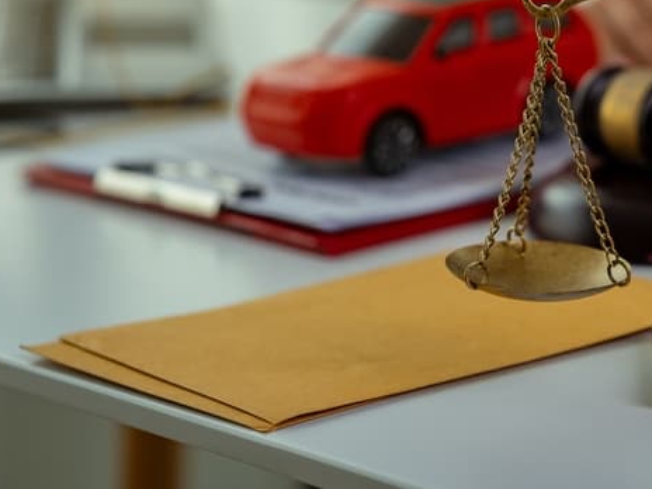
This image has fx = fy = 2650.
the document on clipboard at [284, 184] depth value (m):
0.963
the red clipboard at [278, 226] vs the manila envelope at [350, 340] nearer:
manila envelope
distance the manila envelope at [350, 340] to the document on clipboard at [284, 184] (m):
0.185
